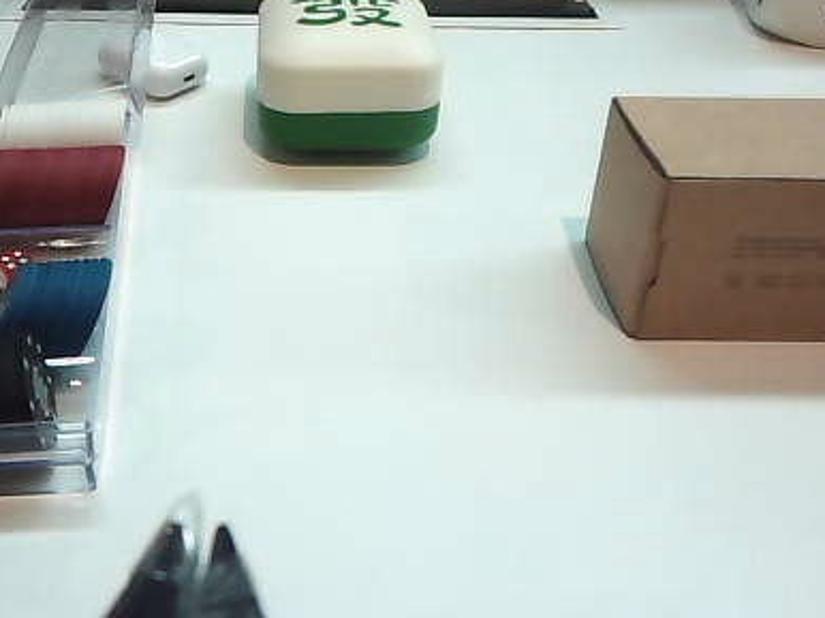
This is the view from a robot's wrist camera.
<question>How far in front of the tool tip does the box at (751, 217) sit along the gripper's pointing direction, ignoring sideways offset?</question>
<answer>~21.5 centimetres.</answer>
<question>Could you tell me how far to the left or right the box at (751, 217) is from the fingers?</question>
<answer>16.2 centimetres to the right.</answer>
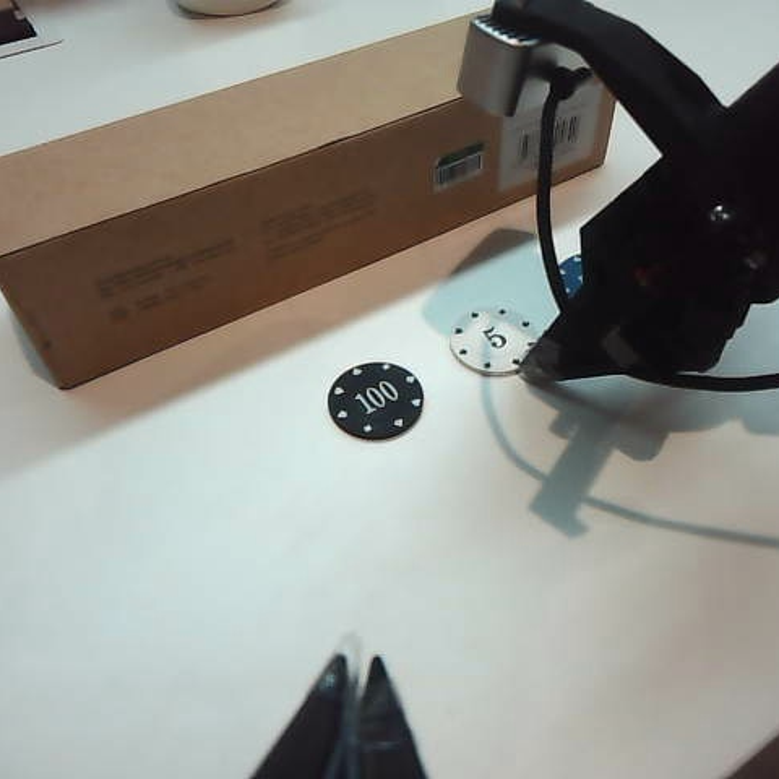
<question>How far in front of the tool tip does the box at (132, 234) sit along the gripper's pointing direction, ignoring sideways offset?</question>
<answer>~19.9 centimetres.</answer>
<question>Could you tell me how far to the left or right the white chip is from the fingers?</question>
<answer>3.6 centimetres to the right.</answer>
